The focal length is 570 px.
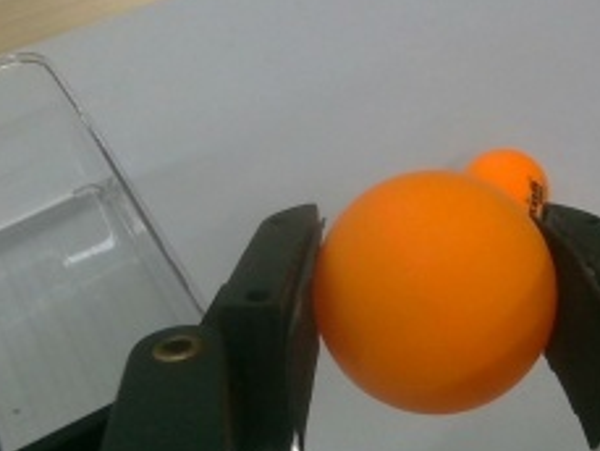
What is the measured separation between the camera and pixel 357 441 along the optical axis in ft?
0.694

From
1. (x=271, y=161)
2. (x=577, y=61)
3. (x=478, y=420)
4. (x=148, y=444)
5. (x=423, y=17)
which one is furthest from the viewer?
(x=423, y=17)

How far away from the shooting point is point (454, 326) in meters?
0.068

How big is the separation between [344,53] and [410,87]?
4.5 centimetres

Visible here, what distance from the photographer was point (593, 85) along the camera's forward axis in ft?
1.002

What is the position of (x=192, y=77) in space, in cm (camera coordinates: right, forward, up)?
(-5.7, 31.8, 8.1)

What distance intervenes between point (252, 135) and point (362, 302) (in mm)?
230

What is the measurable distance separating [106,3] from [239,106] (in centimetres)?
15.1

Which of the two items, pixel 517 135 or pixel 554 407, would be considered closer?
pixel 554 407

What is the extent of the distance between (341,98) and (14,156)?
16.3 centimetres

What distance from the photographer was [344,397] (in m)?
0.220

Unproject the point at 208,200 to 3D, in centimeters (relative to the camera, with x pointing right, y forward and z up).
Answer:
(-4.1, 27.3, 1.2)

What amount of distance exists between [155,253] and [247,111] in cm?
9.1

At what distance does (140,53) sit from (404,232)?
29.3cm

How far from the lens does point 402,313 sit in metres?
0.069

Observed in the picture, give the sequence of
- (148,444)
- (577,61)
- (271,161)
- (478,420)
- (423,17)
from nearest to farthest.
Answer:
1. (148,444)
2. (478,420)
3. (271,161)
4. (577,61)
5. (423,17)

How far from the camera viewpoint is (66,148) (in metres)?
0.293

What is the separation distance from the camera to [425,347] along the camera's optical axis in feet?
0.228

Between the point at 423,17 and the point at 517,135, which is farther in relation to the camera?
the point at 423,17

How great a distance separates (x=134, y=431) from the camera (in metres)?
0.057

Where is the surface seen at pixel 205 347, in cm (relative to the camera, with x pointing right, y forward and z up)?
(-1.1, 6.8, -1.4)

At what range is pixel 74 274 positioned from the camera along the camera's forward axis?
10.09 inches

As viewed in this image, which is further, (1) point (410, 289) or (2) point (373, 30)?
(2) point (373, 30)
